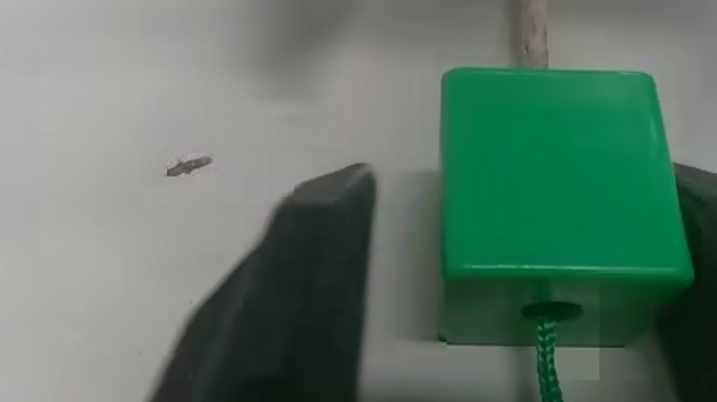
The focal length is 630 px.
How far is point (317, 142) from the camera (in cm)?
10.9
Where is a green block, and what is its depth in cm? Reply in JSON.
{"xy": [561, 208], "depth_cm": 7.5}
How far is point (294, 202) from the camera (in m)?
0.076
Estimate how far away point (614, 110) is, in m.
0.083
